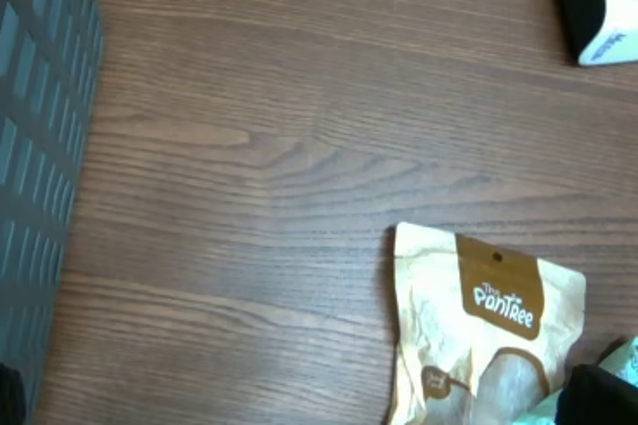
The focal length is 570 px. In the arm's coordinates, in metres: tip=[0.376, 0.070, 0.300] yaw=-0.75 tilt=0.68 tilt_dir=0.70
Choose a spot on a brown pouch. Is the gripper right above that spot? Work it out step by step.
Brown pouch: at (488, 300)
Going straight down, the gripper lands at: (238, 334)
Offset right in the image ≈ 0.164 m
Offset up in the image ≈ 0.024 m
Image right, in the arm's axes = (cos(yaw), sin(yaw)) = (cos(-0.75), sin(-0.75)) = (0.732, -0.682)
Image up, in the arm's axes = (-sin(yaw), cos(yaw)) = (0.682, 0.732)
Move = offset right * image right + offset up * image up = 0.164 * (0.732, -0.682) + 0.024 * (0.682, 0.732) = (0.136, -0.094) m
Goal = tip + move = (0.376, 0.070) + (0.136, -0.094) = (0.512, -0.024) m
Length of the move = sqrt(0.136^2 + (-0.094)^2) = 0.165 m
Lined up (within 0.02 m)? 0.165 >= 0.02, so no
